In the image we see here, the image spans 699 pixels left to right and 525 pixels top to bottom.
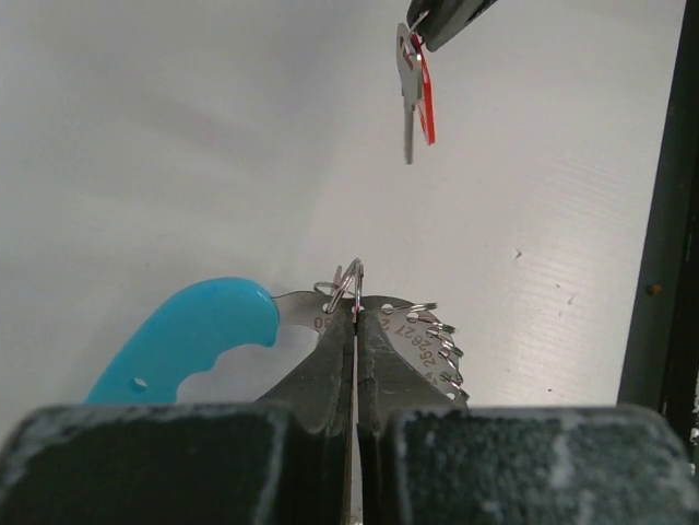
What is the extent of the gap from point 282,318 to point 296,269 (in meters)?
0.092

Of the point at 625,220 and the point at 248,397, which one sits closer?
the point at 248,397

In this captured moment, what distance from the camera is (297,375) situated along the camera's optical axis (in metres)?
0.093

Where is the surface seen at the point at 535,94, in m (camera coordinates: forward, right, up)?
(0.289, 0.116, 0.104)

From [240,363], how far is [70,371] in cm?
8.4

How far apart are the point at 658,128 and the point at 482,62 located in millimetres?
117

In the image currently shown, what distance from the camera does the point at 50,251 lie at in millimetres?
253

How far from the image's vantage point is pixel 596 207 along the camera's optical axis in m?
0.270

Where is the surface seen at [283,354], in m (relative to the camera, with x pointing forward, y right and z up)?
(0.242, -0.034, -0.047)

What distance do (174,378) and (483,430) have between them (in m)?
0.161

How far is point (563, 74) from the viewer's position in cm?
29.4

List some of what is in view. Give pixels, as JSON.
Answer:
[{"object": "red key", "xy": [425, 93]}]

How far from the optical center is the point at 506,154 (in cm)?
27.7

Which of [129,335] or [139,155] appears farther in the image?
[139,155]

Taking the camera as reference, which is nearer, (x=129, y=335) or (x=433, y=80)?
(x=129, y=335)

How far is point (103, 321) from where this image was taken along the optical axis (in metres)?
0.244

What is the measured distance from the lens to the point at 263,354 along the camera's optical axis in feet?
0.792

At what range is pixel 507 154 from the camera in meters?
0.277
